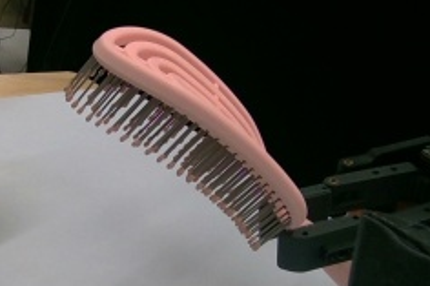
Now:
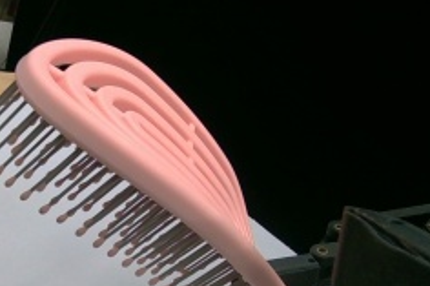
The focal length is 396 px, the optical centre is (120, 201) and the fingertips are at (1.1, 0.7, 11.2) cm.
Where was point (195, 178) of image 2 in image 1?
[227, 117]
